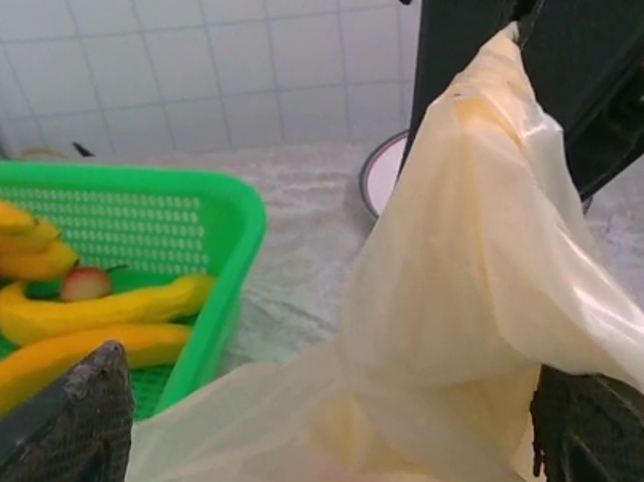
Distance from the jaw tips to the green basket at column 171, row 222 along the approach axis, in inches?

~13.2 in

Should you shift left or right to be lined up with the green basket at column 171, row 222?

Left

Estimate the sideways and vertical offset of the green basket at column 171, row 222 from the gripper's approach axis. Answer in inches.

Left by 4.7 in, down by 7.5 in

